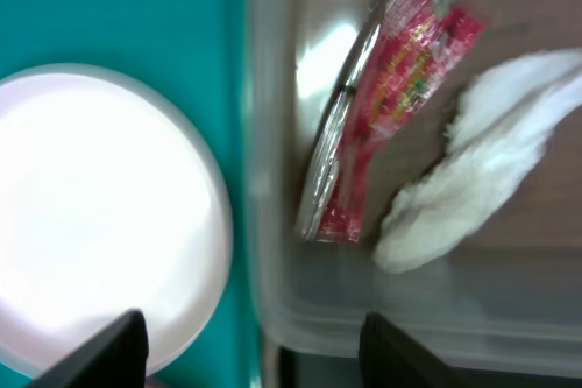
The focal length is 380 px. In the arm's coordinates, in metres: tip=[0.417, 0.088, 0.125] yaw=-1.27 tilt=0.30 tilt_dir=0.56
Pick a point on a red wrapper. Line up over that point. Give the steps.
Red wrapper: at (432, 27)
Spot straight below the gripper: (269, 223)
Error right in the picture ≈ 0.075 m
Error up in the picture ≈ 0.100 m
Picture right, in the arm's axes = (cos(yaw), sin(yaw)) = (cos(-1.27), sin(-1.27)) = (0.296, -0.955)
Picture up, in the arm's axes = (-sin(yaw), cos(yaw)) = (0.955, 0.296)
Move = error right × picture right + error up × picture up = 0.075 × (0.296, -0.955) + 0.100 × (0.955, 0.296) = (0.118, -0.042) m
Target = tip + move = (0.417, 0.088) + (0.118, -0.042) = (0.535, 0.046) m
Length of the move = √(0.118² + (-0.042)²) = 0.125 m
Lined up already (within 0.02 m)? 0.125 ≥ 0.02, so no
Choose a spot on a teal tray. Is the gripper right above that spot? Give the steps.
Teal tray: at (160, 33)
Spot straight below the gripper: (269, 223)
Error right in the picture ≈ -0.063 m
Error up in the picture ≈ 0.107 m
Picture right, in the arm's axes = (cos(yaw), sin(yaw)) = (cos(-1.27), sin(-1.27)) = (0.296, -0.955)
Picture up, in the arm's axes = (-sin(yaw), cos(yaw)) = (0.955, 0.296)
Move = error right × picture right + error up × picture up = -0.063 × (0.296, -0.955) + 0.107 × (0.955, 0.296) = (0.084, 0.092) m
Target = tip + move = (0.417, 0.088) + (0.084, 0.092) = (0.501, 0.180) m
Length of the move = √(0.084² + 0.092²) = 0.125 m
Lined up (within 0.02 m)? 0.125 ≥ 0.02, so no
